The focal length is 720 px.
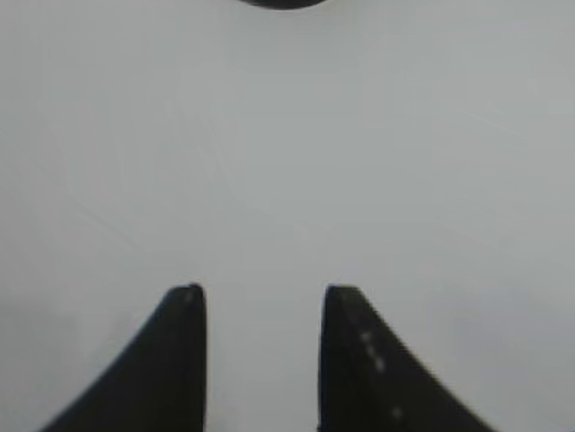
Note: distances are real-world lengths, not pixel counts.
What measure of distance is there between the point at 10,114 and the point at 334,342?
33.2 centimetres

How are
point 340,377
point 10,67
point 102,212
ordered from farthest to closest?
point 10,67, point 102,212, point 340,377

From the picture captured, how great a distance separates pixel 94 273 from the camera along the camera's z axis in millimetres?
349

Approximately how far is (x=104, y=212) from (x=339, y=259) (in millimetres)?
121

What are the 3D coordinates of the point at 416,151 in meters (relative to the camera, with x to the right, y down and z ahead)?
(0.068, -0.035, 0.383)

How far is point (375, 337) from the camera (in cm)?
10.0

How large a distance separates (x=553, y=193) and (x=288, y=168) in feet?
0.44

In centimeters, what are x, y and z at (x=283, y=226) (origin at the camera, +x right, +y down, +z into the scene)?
(-0.2, 0.5, 36.3)

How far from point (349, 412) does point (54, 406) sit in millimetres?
258

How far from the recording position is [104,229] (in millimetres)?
359

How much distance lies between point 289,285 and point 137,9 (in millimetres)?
196

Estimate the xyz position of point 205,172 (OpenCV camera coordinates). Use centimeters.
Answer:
(-4.3, -2.2, 37.4)

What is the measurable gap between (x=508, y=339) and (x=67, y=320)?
203 mm

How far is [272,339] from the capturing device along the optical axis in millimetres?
338

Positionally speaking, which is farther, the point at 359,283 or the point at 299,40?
the point at 299,40

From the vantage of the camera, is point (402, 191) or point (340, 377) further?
point (402, 191)

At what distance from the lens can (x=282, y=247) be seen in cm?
35.8

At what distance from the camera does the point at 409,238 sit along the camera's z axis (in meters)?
0.36

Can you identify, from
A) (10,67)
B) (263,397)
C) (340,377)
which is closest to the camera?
(340,377)

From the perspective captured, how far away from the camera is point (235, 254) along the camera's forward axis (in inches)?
13.99

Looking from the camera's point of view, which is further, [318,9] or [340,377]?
[318,9]

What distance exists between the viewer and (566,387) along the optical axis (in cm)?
33.4

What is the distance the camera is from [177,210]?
1.196ft
